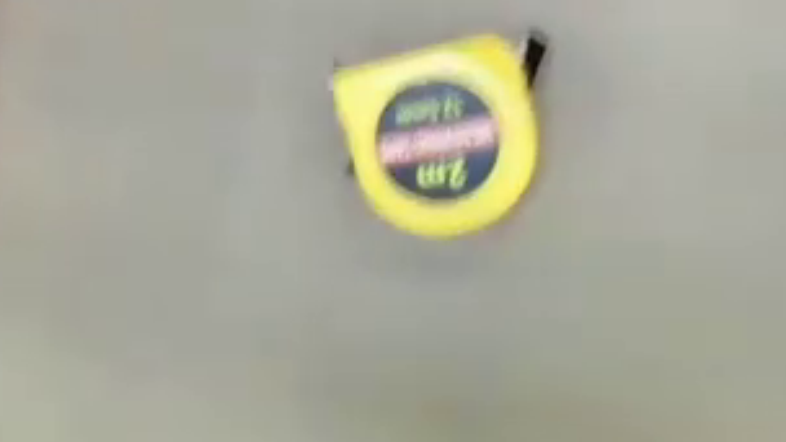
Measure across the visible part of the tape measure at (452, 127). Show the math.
True size ≈ 5.1 cm
Edge pixels: (433, 46), (477, 227)
Size in pixels = sqrt((477 - 433)^2 + (227 - 46)^2) = 186 px
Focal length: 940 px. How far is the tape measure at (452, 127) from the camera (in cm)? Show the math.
Distance = focal length * true size / size in pixels = 940 * 5.1 / 186 = 25.8 cm
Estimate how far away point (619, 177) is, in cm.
25.4
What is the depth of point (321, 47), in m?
0.27
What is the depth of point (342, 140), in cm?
27.8
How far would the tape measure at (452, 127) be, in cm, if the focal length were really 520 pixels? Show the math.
Distance = focal length * true size / size in pixels = 520 * 5.1 / 186 = 14.3 cm
